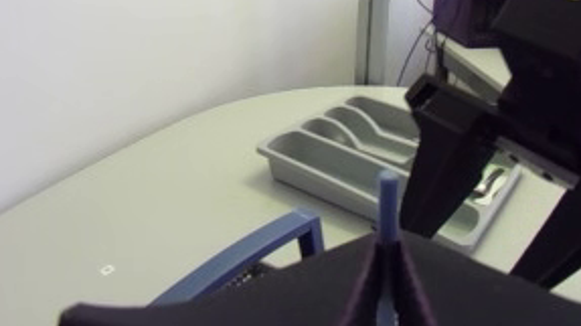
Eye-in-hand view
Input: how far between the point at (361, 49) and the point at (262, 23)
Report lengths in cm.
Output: 25.2
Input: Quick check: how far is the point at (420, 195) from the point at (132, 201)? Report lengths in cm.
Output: 58.0
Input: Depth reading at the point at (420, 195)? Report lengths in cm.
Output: 21.0
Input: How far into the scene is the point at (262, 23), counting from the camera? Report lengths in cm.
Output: 108.1
